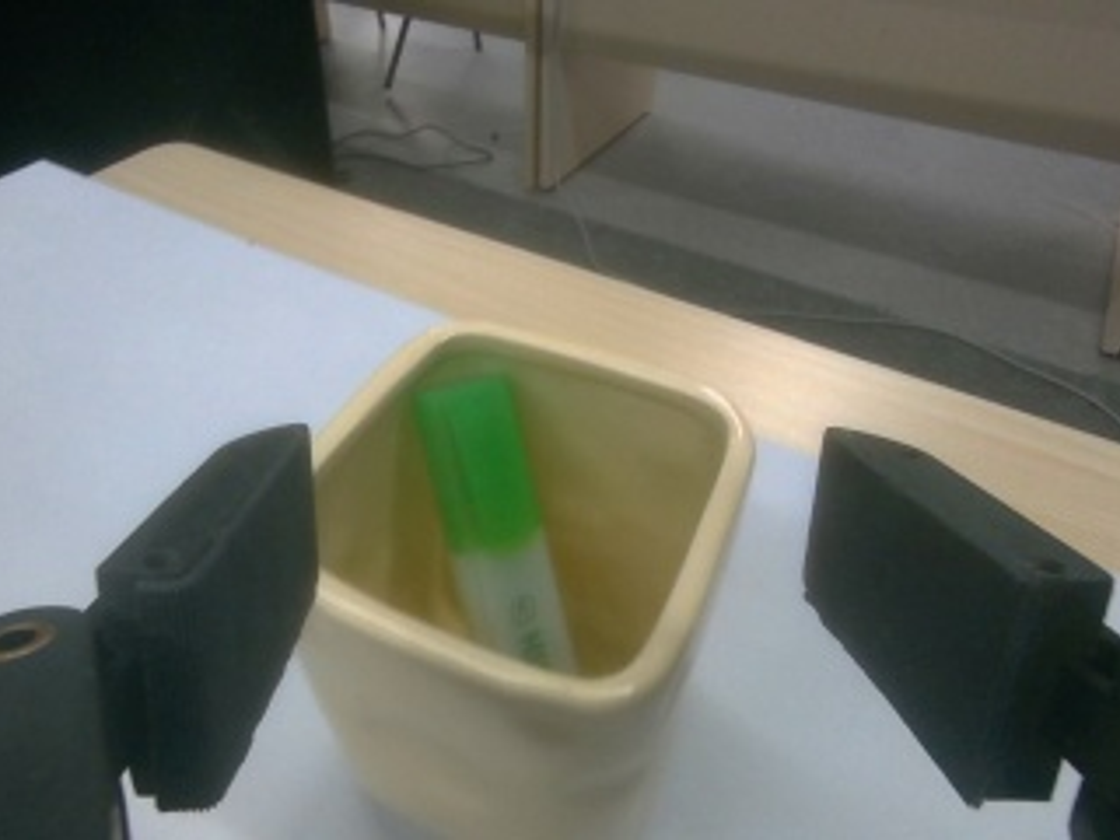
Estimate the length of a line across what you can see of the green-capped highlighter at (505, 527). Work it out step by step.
True size ~ 2.2 cm
Edges: (450, 541), (542, 519)
Size in the image = sqrt((542 - 450)**2 + (541 - 519)**2) = 95 px
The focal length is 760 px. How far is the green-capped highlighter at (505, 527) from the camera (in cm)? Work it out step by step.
Distance from the camera = focal length * true size / size in the image = 760 * 2.2 / 95 = 17.6 cm
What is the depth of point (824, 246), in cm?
167.2
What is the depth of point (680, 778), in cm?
21.7
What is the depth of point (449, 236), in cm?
46.1
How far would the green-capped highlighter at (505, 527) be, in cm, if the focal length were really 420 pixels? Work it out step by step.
Distance from the camera = focal length * true size / size in the image = 420 * 2.2 / 95 = 9.7 cm
